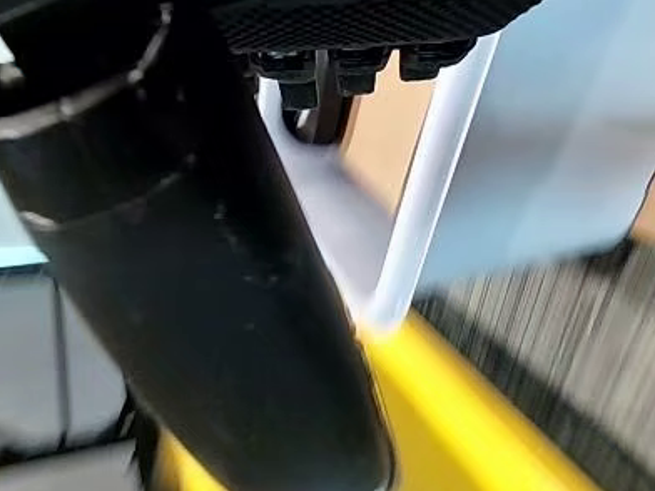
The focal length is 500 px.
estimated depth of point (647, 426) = 627 millimeters
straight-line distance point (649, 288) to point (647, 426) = 169 millimeters
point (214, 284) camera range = 63 millimeters
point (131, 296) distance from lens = 61 millimeters
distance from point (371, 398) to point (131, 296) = 46 millimeters
